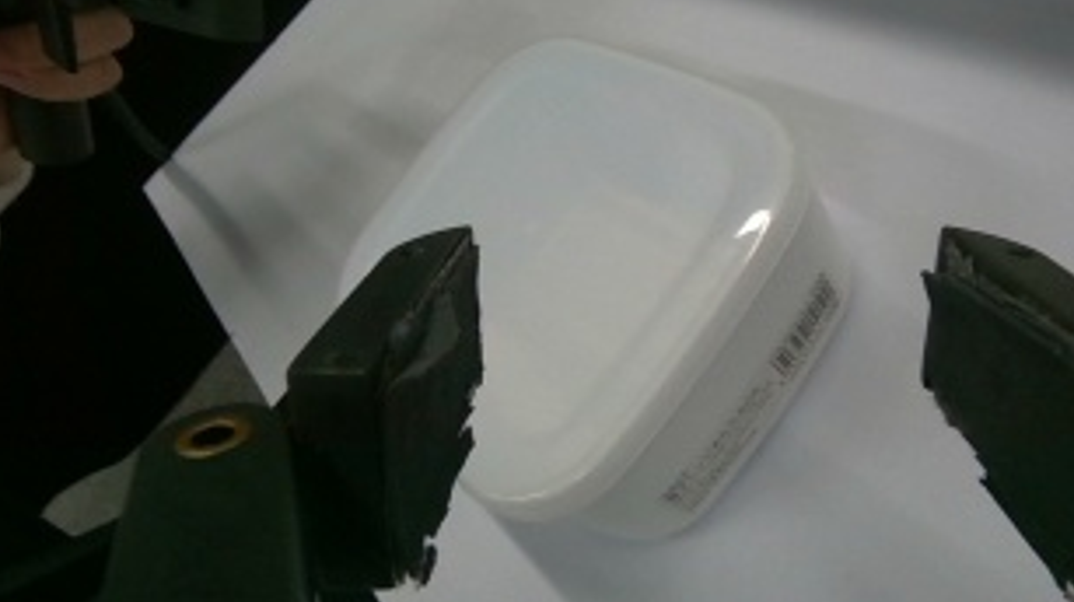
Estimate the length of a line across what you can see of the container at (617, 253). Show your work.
Real size ≈ 13.2 cm
Opposite edges: (422, 151), (774, 422)
Size in pixels = sqrt((774 - 422)^2 + (422 - 151)^2) = 444 px
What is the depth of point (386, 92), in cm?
39.6
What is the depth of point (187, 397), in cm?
129.6
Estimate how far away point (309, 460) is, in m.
0.070
